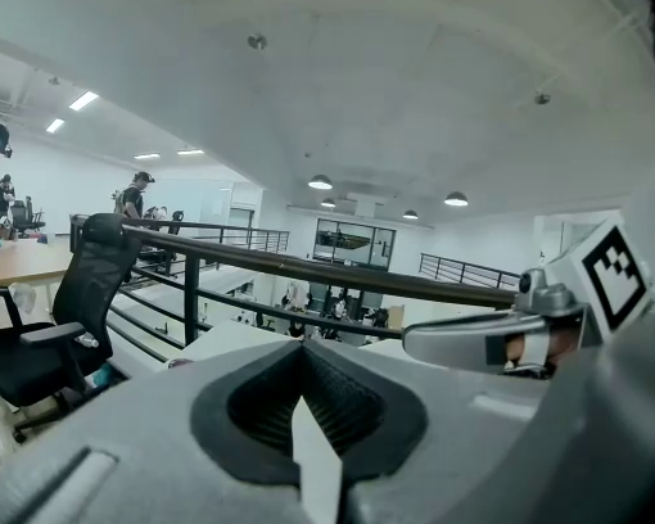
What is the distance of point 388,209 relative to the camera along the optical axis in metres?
7.695

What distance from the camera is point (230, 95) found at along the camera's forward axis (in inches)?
84.28

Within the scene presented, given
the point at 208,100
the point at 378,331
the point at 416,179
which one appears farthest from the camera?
the point at 416,179

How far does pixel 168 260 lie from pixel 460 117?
5.363 m

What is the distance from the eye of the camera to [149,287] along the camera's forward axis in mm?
2050

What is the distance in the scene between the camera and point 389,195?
6.941 m

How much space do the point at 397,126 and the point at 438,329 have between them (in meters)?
4.430

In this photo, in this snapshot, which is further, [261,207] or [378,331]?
[261,207]

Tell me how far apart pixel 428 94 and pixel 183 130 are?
373.5 centimetres

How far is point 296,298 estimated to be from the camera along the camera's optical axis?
27.349 feet

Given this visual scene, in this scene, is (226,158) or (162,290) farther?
(226,158)

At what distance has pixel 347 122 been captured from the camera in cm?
341.7

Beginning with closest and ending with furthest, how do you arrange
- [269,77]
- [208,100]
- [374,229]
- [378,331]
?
[378,331] < [208,100] < [269,77] < [374,229]

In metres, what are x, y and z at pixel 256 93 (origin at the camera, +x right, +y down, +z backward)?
(-1.204, -3.059, -2.616)

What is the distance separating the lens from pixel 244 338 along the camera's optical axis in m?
0.564

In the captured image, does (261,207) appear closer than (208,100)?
No

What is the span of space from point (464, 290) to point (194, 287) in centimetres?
114.0

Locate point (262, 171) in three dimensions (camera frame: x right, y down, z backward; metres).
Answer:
(-1.561, -2.235, -4.279)

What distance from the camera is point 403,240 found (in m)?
8.201

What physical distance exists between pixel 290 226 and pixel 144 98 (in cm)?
703.7

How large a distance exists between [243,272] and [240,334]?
4.292m

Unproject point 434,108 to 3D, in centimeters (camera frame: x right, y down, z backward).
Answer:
(196.6, -261.9, -264.6)

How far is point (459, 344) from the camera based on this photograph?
0.112 metres
